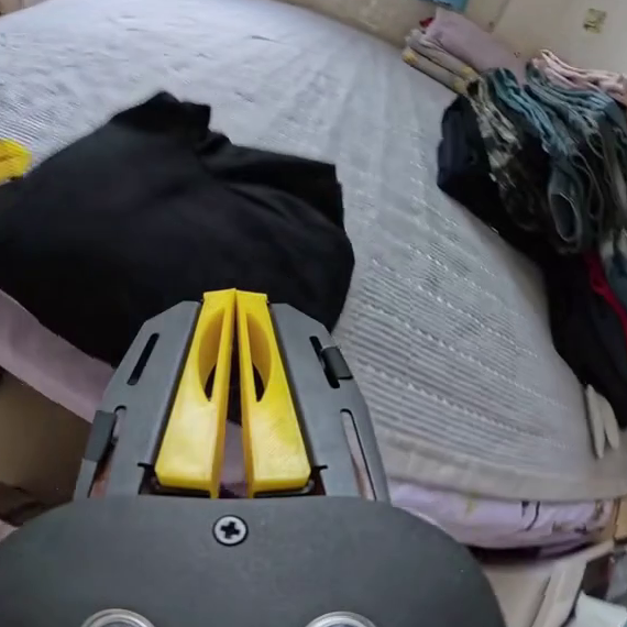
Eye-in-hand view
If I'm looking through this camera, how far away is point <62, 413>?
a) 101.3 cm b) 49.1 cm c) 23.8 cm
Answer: b)
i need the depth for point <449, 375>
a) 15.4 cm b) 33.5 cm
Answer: b)
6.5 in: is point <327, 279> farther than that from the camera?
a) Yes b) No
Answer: a)
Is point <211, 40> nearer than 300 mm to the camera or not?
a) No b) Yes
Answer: a)
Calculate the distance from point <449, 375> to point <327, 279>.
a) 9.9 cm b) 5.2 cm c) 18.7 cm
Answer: c)
